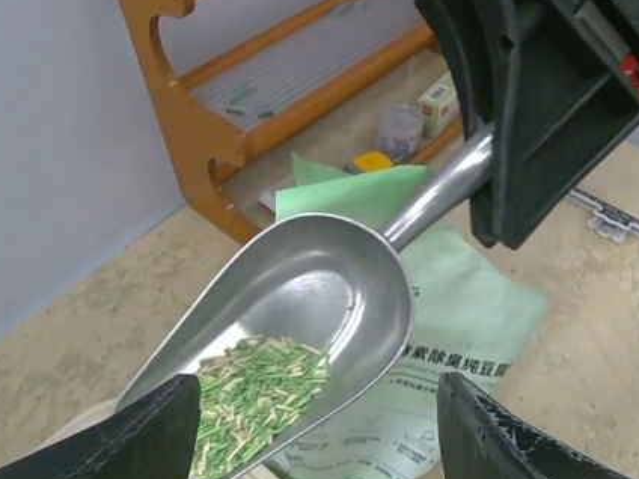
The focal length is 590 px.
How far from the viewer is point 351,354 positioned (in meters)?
0.254

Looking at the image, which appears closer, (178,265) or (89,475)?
(89,475)

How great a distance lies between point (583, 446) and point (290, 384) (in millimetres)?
383

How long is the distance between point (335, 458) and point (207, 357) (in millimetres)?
219

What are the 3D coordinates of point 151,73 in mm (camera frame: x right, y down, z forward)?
(-164, -162, 596)

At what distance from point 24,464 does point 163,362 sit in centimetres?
15.9

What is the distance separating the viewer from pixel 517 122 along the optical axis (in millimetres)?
241

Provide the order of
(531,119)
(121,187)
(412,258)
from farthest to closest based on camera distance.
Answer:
(121,187)
(412,258)
(531,119)

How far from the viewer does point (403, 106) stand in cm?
75.6

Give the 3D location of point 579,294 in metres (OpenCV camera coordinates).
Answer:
(0.280, 0.059, 0.613)

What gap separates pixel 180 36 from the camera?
63.1 cm

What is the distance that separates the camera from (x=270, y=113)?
23.62 inches

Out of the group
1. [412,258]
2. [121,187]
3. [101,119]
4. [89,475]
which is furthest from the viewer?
[121,187]

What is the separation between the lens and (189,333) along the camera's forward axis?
0.808ft

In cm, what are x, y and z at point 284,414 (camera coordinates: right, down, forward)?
(-1.5, 7.5, 24.7)

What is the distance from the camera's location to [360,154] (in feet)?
2.565

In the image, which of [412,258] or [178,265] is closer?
[412,258]

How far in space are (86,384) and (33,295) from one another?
13.1 centimetres

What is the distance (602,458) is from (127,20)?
591mm

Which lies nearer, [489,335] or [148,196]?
[489,335]

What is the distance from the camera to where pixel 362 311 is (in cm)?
25.7

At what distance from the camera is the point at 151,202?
716 mm

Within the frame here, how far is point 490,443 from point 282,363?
0.163 m
